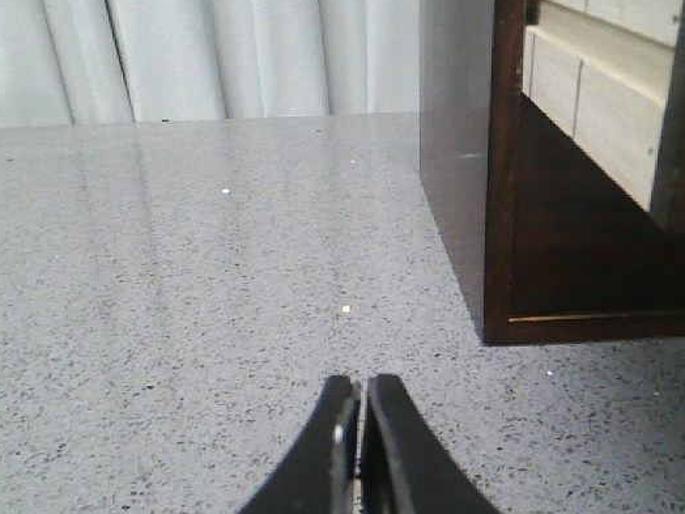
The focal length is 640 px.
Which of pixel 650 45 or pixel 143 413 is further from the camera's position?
pixel 143 413

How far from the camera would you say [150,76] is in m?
0.76

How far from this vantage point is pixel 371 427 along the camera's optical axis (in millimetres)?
99

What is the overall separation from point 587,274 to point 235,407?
0.16 meters

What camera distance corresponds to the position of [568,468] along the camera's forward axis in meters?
0.22

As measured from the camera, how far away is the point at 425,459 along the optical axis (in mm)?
81

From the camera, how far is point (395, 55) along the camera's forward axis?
0.74m

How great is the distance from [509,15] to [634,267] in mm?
123

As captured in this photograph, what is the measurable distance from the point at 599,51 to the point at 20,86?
75.8 cm

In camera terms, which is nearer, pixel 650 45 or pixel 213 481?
pixel 650 45

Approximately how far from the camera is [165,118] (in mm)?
779

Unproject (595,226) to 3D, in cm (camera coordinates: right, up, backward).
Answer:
(10.7, 1.3, -27.0)

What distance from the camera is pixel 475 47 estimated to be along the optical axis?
27.1 centimetres

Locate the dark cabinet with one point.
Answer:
(459, 147)

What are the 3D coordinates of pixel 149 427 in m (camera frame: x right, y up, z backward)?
(-0.076, -0.067, -0.260)

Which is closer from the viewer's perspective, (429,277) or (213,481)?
(213,481)

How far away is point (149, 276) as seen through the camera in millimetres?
387

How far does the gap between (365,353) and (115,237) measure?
23.2 cm
